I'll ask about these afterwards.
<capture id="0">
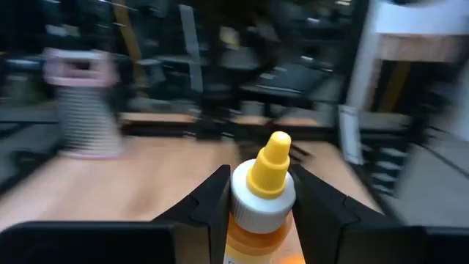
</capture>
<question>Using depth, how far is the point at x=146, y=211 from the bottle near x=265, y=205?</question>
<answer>~40.5 centimeters</answer>
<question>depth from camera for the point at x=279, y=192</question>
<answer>~8.6 centimeters</answer>
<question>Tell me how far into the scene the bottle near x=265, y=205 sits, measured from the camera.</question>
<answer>~8.6 centimeters</answer>
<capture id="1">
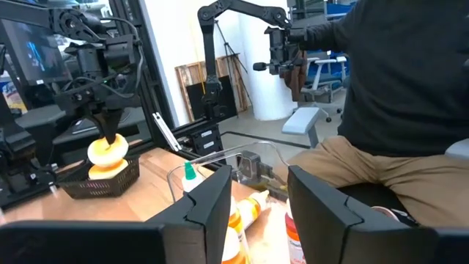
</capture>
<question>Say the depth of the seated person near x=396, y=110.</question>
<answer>~65.7 centimeters</answer>
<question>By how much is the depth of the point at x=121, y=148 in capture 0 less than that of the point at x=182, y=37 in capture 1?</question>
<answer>269.3 centimeters</answer>
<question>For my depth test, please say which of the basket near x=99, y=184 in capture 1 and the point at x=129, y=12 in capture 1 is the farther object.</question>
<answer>the point at x=129, y=12 in capture 1</answer>
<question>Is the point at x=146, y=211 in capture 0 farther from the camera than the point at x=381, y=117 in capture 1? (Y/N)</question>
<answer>N</answer>
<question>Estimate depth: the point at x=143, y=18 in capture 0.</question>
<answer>~287.3 centimeters</answer>
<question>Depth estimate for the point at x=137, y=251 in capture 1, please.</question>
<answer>~3.6 centimeters</answer>
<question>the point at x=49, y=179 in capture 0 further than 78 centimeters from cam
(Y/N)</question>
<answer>N</answer>
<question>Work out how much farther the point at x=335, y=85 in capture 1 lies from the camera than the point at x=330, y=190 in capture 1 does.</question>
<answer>~369.4 centimeters</answer>
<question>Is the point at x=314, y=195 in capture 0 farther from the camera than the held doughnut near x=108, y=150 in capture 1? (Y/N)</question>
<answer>N</answer>
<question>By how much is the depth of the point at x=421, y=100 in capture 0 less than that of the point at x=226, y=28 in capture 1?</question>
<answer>279.7 centimeters</answer>
